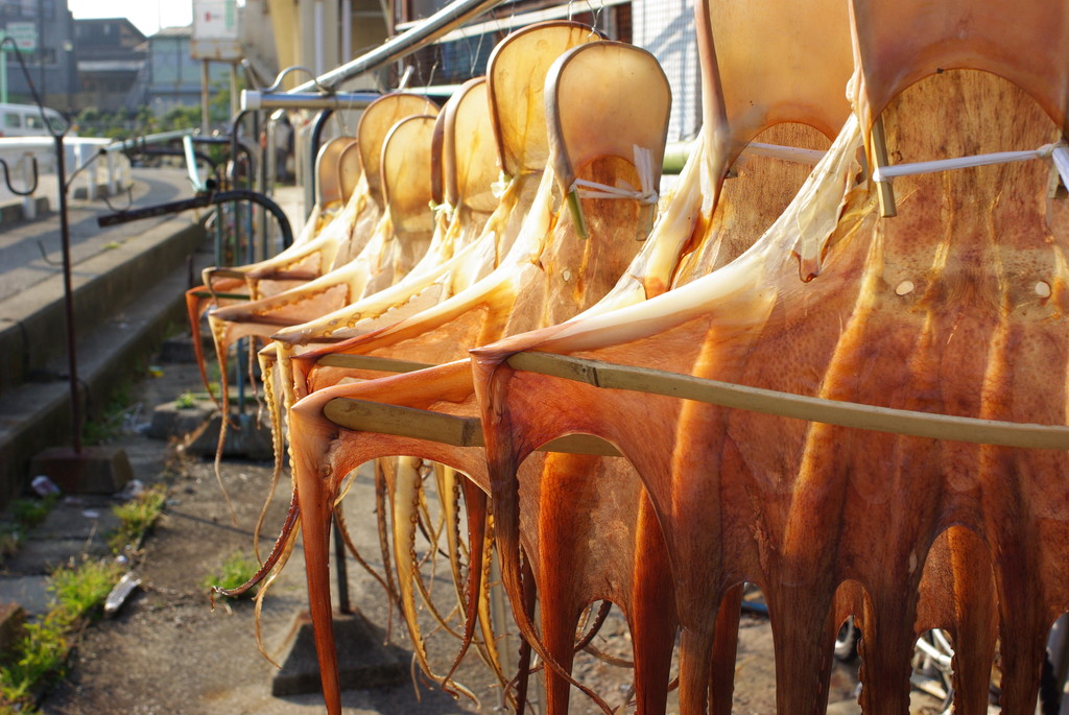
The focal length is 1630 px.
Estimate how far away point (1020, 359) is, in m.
2.190
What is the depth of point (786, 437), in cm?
222.1
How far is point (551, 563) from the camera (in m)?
2.348
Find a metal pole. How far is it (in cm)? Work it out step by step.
Pixel: (68, 298)
Opposite edges: (58, 135), (78, 453)
Apparent size = sqrt((78 - 58)^2 + (453 - 135)^2) = 319 px
True size: about 92.3 cm
Distance from the camera = focal length * true size / apparent size = 1630 * 92.3 / 319 = 471.6 cm
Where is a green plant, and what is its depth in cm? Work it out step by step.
Pixel: (137, 517)
Opposite edges: (112, 549), (165, 485)
Apparent size = sqrt((165 - 112)^2 + (549 - 485)^2) = 83 px
True size: about 22.9 cm
Distance from the camera = focal length * true size / apparent size = 1630 * 22.9 / 83 = 449.7 cm
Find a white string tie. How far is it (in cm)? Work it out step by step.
Pixel: (625, 189)
Opposite edges: (569, 191), (652, 174)
Apparent size = sqrt((652 - 569)^2 + (191 - 174)^2) = 85 px
True size: about 12.8 cm
Distance from the camera = focal length * true size / apparent size = 1630 * 12.8 / 85 = 245.5 cm
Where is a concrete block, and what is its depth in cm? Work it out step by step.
Pixel: (85, 470)
Opposite edges: (30, 463), (133, 473)
Apparent size = sqrt((133 - 30)^2 + (473 - 463)^2) = 103 px
True size: about 30.0 cm
Distance from the camera = focal length * true size / apparent size = 1630 * 30.0 / 103 = 474.8 cm
